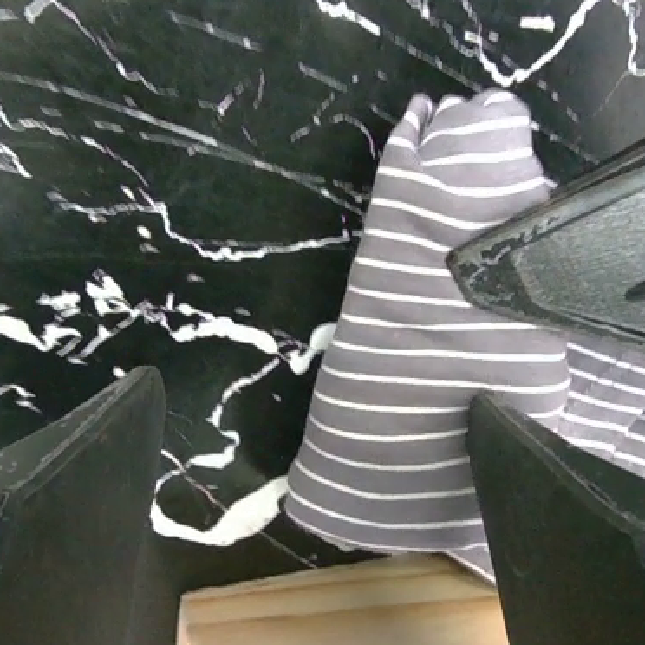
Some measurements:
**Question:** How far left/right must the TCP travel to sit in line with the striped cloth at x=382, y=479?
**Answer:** Right: 1.7 cm

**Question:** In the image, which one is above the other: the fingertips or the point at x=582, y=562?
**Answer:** The fingertips

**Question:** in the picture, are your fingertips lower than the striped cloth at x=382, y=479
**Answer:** No

